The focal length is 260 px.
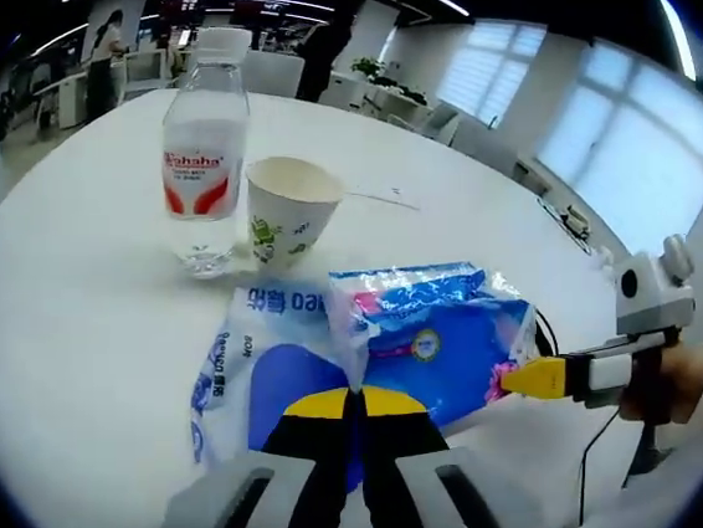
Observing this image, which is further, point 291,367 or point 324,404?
point 291,367

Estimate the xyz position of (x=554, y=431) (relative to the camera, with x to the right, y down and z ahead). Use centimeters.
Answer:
(22.2, 18.2, 17.6)

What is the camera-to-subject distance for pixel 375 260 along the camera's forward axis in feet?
0.901

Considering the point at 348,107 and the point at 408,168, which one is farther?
the point at 348,107

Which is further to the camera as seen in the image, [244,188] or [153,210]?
[244,188]

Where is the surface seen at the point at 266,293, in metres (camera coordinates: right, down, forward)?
(-0.061, 0.021, 0.180)

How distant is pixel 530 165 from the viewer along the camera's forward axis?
2079 millimetres

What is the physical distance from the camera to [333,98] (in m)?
2.570

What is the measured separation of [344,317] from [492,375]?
0.110 metres

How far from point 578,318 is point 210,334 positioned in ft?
1.939

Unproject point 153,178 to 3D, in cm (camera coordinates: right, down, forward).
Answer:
(-25.2, -11.1, 25.1)

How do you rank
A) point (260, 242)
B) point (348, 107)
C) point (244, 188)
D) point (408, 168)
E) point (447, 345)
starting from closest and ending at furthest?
point (447, 345), point (260, 242), point (244, 188), point (408, 168), point (348, 107)

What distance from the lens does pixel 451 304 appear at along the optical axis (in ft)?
0.490

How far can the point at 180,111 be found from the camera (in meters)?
0.101

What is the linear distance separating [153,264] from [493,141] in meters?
1.640

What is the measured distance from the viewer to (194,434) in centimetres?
10.3

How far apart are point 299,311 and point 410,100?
3250mm

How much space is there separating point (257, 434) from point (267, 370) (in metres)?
0.041

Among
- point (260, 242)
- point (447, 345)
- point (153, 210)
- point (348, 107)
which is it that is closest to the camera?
point (447, 345)

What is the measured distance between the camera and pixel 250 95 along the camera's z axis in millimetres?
661

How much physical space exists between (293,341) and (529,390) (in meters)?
0.163

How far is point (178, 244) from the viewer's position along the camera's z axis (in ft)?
0.534

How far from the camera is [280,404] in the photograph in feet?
0.440
